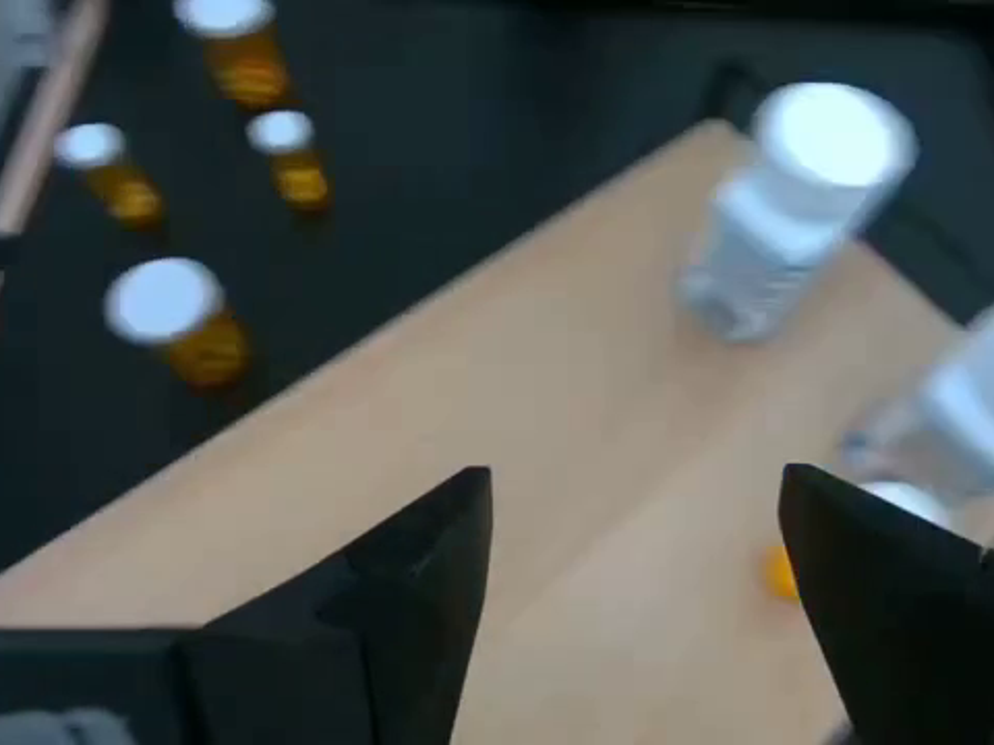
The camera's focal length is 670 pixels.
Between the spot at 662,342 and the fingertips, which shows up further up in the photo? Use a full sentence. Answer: The spot at 662,342 is further up in the photo.
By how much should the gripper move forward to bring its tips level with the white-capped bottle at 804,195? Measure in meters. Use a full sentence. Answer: The approach depth from the fingertips to the white-capped bottle at 804,195 is about 0.098 meters.
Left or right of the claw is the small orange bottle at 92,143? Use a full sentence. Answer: For alignment with the small orange bottle at 92,143, the direction of travel is left.
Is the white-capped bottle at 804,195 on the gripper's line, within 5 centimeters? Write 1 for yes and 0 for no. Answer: 0
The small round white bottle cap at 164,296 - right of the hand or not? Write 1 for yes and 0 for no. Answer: 0
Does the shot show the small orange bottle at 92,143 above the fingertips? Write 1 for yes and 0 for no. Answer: 1.
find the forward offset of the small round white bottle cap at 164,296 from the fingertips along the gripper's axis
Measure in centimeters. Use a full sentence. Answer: Moving straight along its axis, the tool tip reaches the level of the small round white bottle cap at 164,296 after 22.3 centimeters.
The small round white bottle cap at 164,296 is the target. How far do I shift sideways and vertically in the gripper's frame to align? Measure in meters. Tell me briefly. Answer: Move 0.210 meters to the left and 0.023 meters down.
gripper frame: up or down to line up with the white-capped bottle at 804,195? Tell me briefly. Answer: Go up.
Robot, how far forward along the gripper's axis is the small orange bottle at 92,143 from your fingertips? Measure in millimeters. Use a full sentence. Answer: Projected onto the approach axis, the distance from the fingertips to the small orange bottle at 92,143 comes to 292 millimeters.
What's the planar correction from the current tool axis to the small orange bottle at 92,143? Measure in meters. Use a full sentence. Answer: Move the gripper 0.276 meters to the left and 0.047 meters up.
